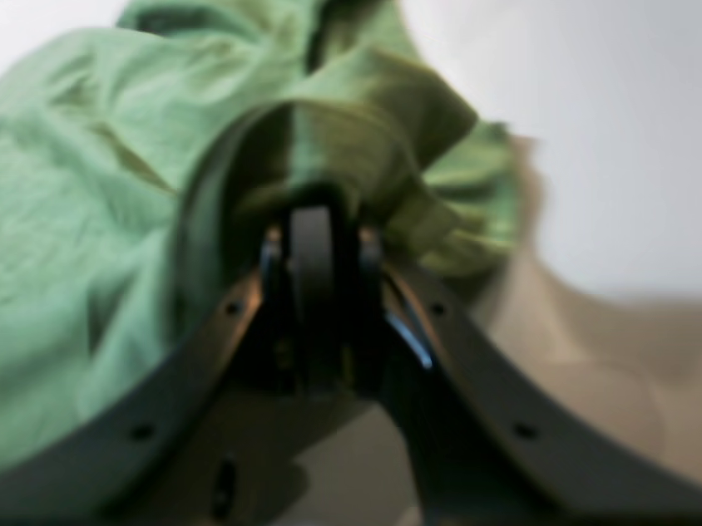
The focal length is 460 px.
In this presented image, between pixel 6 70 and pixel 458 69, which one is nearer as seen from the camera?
pixel 458 69

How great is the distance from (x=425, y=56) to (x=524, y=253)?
5.09 inches

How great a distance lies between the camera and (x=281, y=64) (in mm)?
256

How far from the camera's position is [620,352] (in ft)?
0.54

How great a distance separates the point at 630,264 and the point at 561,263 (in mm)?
23

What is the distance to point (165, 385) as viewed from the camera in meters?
0.07

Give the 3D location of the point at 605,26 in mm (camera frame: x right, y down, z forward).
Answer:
(119, -111, 219)

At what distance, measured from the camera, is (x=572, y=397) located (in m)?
0.16

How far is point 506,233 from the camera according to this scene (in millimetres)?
190

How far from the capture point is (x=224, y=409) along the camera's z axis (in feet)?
0.23

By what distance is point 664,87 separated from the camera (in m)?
0.20

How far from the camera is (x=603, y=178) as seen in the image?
0.624 feet

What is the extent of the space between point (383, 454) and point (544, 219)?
4.55 inches

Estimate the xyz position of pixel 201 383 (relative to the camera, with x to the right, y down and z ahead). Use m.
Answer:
(-0.022, 0.018, 0.067)

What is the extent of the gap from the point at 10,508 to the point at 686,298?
0.636 feet

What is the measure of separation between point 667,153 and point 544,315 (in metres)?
0.08

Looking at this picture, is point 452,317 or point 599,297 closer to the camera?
point 452,317

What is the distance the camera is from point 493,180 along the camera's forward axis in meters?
0.19

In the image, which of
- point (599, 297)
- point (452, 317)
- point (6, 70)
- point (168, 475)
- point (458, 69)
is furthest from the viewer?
point (6, 70)

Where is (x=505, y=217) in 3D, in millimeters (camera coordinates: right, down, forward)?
(64, -19, 191)

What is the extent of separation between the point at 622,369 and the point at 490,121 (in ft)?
0.40

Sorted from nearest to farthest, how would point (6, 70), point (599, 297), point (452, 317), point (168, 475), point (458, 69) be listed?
point (168, 475) < point (452, 317) < point (599, 297) < point (458, 69) < point (6, 70)

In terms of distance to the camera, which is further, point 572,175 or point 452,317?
point 572,175
